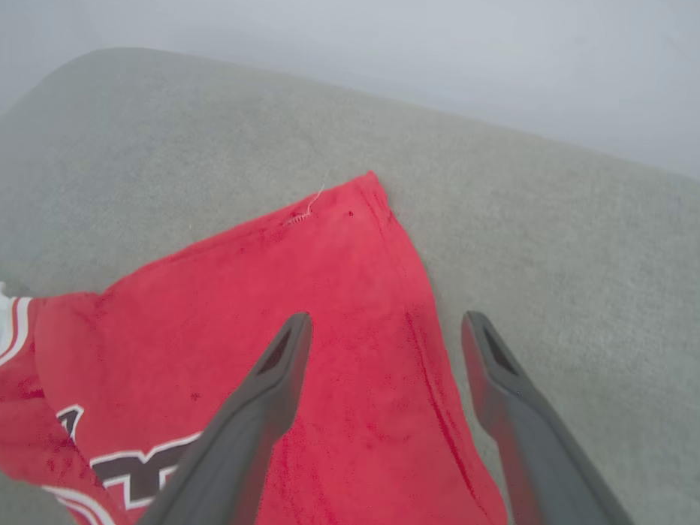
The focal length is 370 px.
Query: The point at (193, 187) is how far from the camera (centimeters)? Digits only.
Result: 33.1
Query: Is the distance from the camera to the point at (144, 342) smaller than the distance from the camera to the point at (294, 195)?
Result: Yes.
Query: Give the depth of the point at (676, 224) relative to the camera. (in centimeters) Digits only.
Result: 24.4
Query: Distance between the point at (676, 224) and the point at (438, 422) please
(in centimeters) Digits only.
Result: 22.1
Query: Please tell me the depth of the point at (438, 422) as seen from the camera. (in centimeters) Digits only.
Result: 20.3
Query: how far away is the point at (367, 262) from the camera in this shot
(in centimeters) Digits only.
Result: 25.9
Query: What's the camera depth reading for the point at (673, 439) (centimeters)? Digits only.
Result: 18.3
